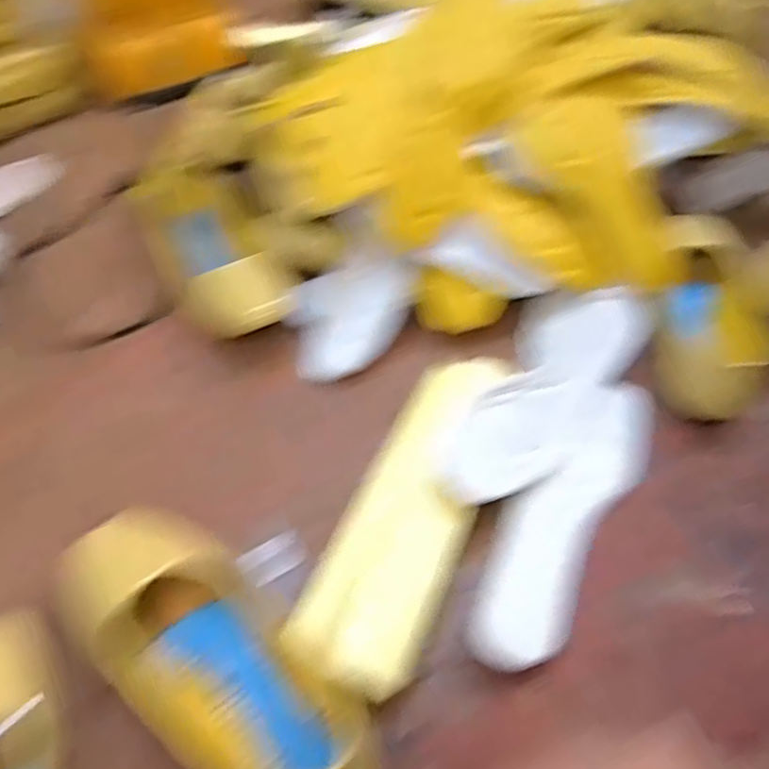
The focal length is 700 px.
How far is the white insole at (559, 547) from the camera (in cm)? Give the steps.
Endpoints: (623, 387), (493, 670)
Actual span ≈ 22.8 cm
Span in pixels = √((623 - 493)² + (670 - 387)²) = 311 px
Depth = focal length × actual span / span in pixels = 700 × 22.8 / 311 = 51.3 cm
